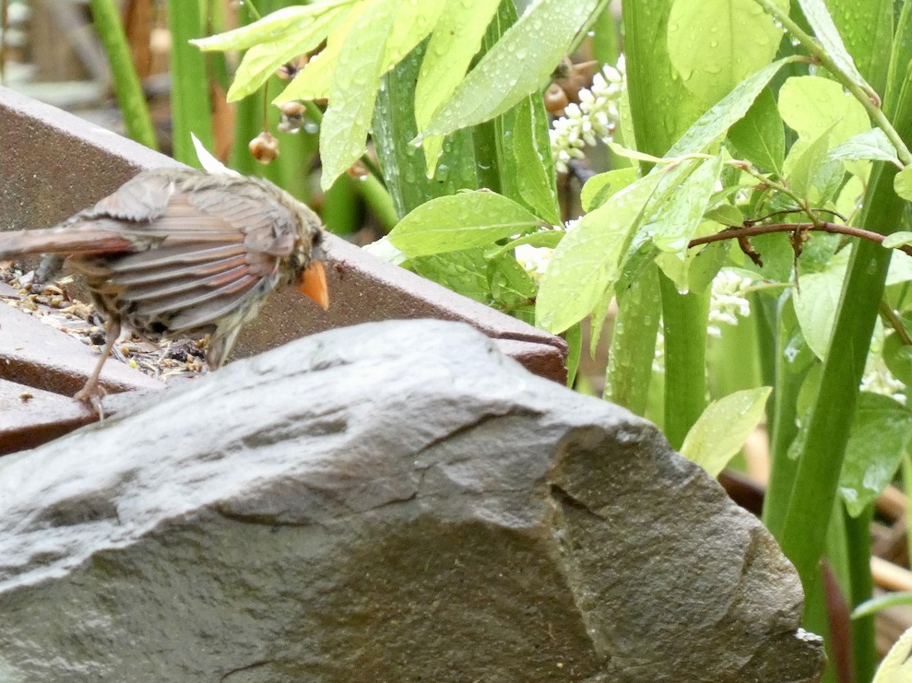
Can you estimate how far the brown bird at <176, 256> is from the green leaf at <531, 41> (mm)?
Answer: It's about 232 millimeters.
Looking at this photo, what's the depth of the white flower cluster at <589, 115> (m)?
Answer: Estimated at 1.310 meters.
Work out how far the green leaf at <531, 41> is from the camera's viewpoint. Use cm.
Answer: Roughly 103.2 centimeters from the viewpoint.
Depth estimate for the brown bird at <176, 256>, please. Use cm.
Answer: 117.2 centimeters, roughly.
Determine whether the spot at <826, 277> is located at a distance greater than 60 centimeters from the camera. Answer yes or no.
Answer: yes
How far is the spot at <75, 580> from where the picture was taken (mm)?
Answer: Close to 928 millimeters.
